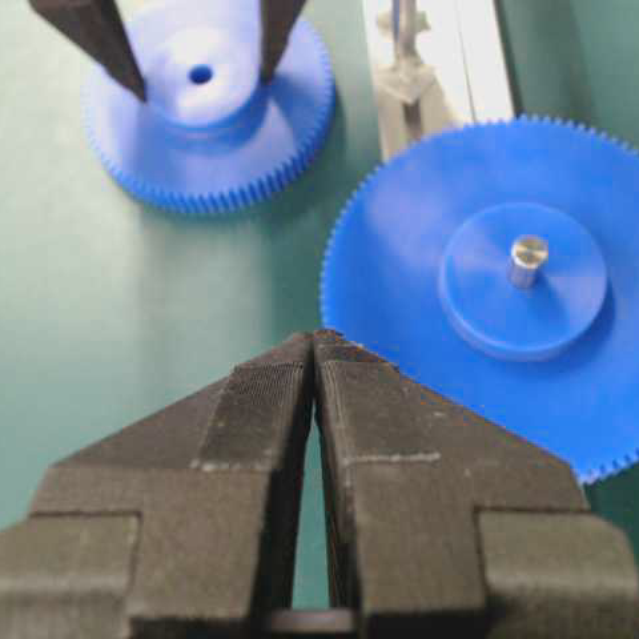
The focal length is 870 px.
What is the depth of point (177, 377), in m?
0.372
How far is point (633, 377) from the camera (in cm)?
30.5
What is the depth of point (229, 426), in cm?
10.0
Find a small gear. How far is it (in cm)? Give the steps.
Location: (218, 139)
Opposite edges: (85, 107), (332, 107)
Size in the image = 332 − 85 = 247 px
Real size ≈ 11.9 cm
Depth = focal length × real size / size in the image = 870 × 11.9 / 247 = 41.9 cm
